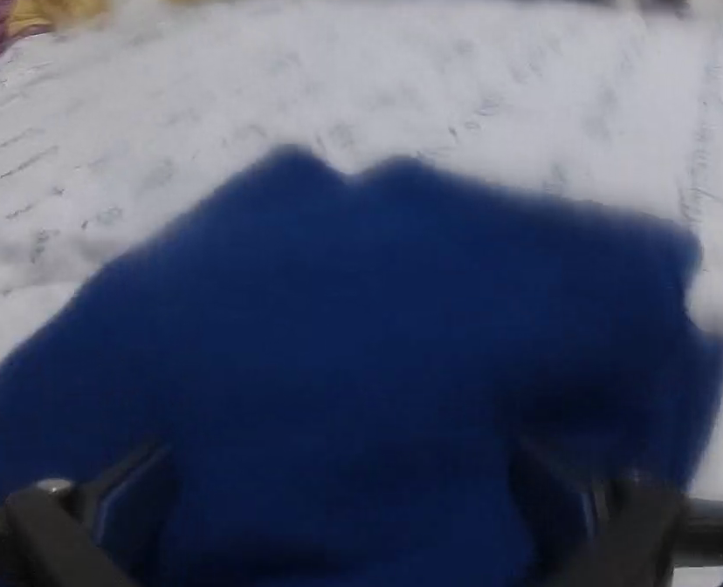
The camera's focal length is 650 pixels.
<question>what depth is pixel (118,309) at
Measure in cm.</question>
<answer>approx. 19.5 cm</answer>
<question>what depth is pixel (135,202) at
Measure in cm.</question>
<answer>approx. 32.9 cm</answer>
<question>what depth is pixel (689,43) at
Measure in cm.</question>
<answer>approx. 47.2 cm</answer>
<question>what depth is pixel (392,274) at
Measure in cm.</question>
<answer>approx. 20.1 cm</answer>
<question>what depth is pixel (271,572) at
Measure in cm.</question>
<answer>approx. 12.8 cm</answer>
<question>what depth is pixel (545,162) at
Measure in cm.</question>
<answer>approx. 31.7 cm</answer>
